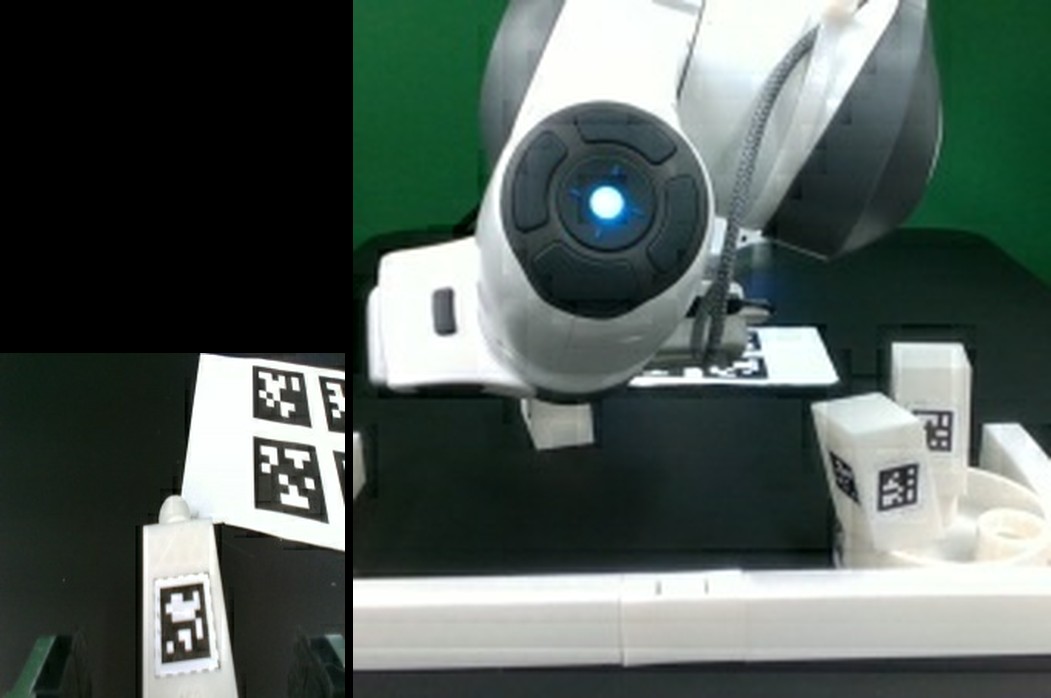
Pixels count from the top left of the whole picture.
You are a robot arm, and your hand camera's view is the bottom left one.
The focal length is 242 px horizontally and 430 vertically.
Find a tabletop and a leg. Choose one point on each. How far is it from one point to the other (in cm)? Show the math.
Tabletop: at (77, 492), depth: about 18.1 cm
Leg: at (182, 561), depth: about 11.2 cm
Offset in the image plane: about 7.9 cm
Depth offset = 18.1 - 11.2 = 6.9 cm
Total distance = sqrt(offset in the image plane^2 + depth offset^2) = sqrt(7.9^2 + 6.9^2) = 10.5 cm
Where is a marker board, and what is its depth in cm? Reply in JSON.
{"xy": [231, 445], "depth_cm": 19.6}
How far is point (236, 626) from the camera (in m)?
0.14
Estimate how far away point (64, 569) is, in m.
0.15
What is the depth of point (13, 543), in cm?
16.5
